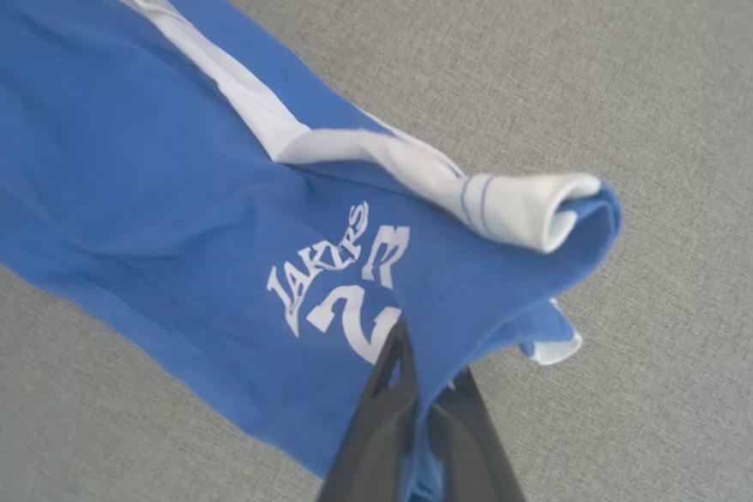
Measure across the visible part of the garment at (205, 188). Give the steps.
Real size ~ 14.9 cm
Edge pixels: (131, 339), (277, 43)
Size in the image = sqrt((277 - 131)**2 + (339 - 43)**2) = 330 px
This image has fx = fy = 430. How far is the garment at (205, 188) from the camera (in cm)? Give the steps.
Depth = focal length * real size / size in the image = 430 * 14.9 / 330 = 19.4 cm
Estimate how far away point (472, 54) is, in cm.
21.5
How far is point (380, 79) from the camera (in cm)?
20.8
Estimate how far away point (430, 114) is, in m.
0.207
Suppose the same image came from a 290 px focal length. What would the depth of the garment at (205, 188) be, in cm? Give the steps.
Depth = focal length * real size / size in the image = 290 * 14.9 / 330 = 13.1 cm
